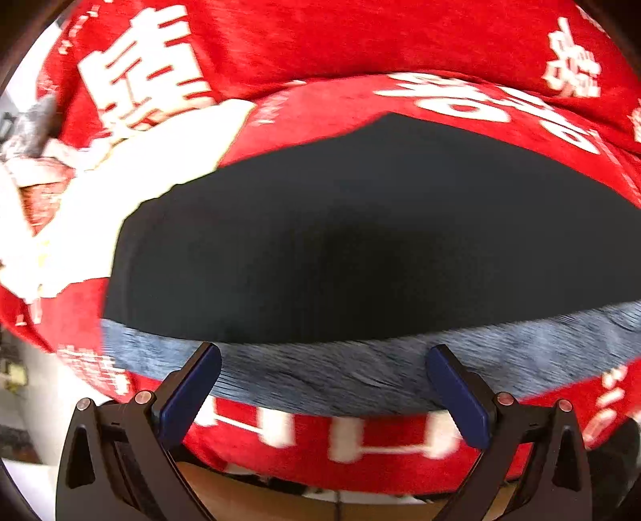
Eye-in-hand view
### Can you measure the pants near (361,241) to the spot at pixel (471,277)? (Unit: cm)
6.2 cm

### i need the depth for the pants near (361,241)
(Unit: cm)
12.9 cm

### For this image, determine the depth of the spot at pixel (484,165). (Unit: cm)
13.1 cm

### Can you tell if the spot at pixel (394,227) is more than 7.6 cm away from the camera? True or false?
true

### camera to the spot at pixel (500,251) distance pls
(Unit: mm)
109 mm

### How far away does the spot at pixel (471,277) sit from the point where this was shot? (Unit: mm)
109 mm

